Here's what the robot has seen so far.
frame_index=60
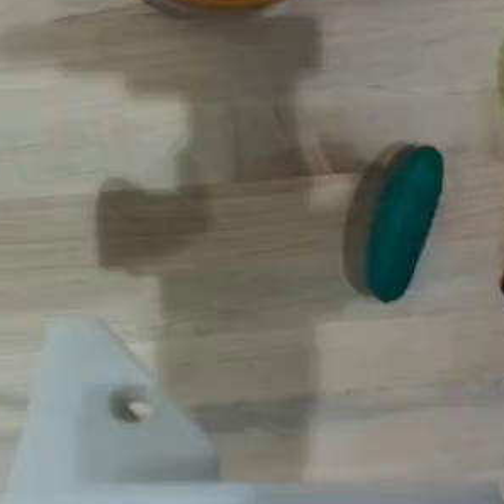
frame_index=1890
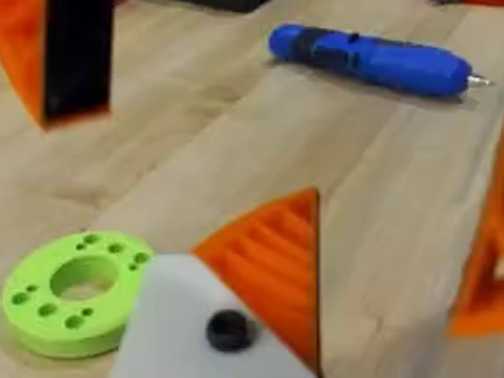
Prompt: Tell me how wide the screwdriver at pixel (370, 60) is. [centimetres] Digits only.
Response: 4.5

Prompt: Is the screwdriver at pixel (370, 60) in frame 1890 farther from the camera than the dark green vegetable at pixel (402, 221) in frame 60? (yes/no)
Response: Yes.

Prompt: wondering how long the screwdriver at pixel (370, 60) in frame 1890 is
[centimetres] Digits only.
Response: 22.5

